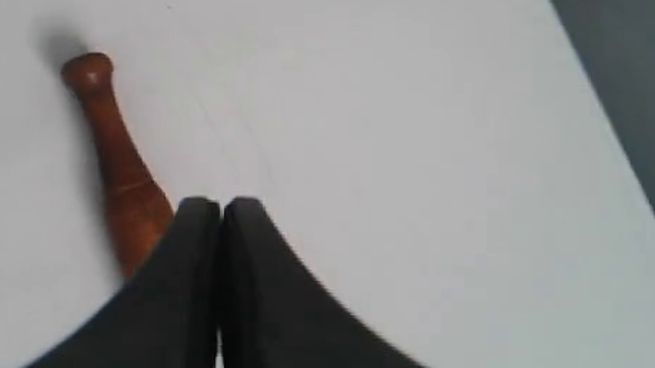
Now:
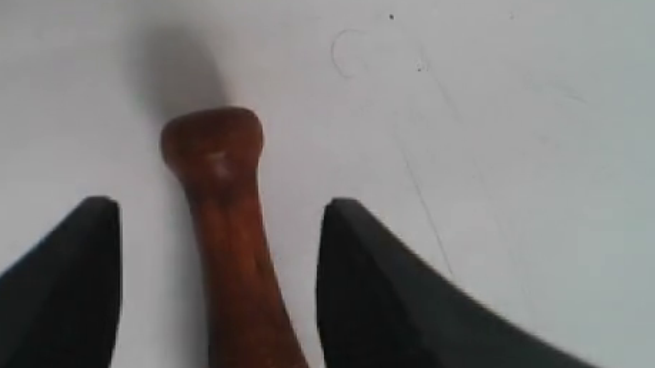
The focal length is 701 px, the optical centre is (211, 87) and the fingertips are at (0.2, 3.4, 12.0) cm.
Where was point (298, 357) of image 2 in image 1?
[144, 165]
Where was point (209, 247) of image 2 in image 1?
[93, 121]
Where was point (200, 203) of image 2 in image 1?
[86, 101]
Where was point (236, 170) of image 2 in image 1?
[101, 81]
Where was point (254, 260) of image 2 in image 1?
[116, 123]
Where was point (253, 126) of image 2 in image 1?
[106, 60]
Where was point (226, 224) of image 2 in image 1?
[101, 110]
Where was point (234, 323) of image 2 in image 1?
[110, 152]
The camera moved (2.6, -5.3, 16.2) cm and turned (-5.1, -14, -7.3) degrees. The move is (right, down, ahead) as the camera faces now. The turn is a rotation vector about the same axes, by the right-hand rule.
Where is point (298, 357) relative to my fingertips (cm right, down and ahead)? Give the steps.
Match in image 1: (144, 165)
Lens distortion: small
Without the rotation = (144, 165) rotated by (5.1, 14, 7.3) degrees = (310, 104)
Shift in y = 104 - 357 = -253 px
Pixels from centre = 104 - 87 = 17 px
Depth = (focal length · move down - pixels from centre · move ahead) / shift = (701 · (-5.3) - 17 · 16.2) / (-253) = (-3715.3 - 275.4) / (-253) = -3990.7 / (-253) = 15.8 cm
Right of the camera = (x - centre x) · depth / focal length = (298 - 211) · 15.8 / 701 = 2.0 cm
Down from the camera = (y - centre y) · depth / focal length = (357 - 87) · 15.8 / 701 = 6.1 cm
Offset = (right, down, depth) - fingertips = (2.0, 6.1, 15.8) - (0.2, 3.4, 12.0) = (1.8, 2.7, 3.8) cm
Is that point where the fingertips would close? no
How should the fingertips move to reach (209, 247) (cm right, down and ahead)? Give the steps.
Match in image 1: (93, 121)
Lens distortion: small
Without the rotation = (93, 121) rotated by (5.1, 14, 7.3) degrees = (266, 54)
Shift in y = 54 - 247 = -193 px
Pixels from centre = 54 - 87 = -33 px
Depth = (focal length · move down - pixels from centre · move ahead) / shift = (701 · (-5.3) - (-33) · 16.2) / (-193) = (-3715.3 - (-534.6)) / (-193) = -3180.7 / (-193) = 16.5 cm
Right of the camera = (x - centre x) · depth / focal length = (209 - 211) · 16.5 / 701 = 0.0 cm
Down from the camera = (y - centre y) · depth / focal length = (247 - 87) · 16.5 / 701 = 3.8 cm
Offset = (right, down, depth) - fingertips = (0.0, 3.8, 16.5) - (0.2, 3.4, 12.0) = (-0.2, 0.4, 4.5) cm
Is that point where the fingertips would close? no
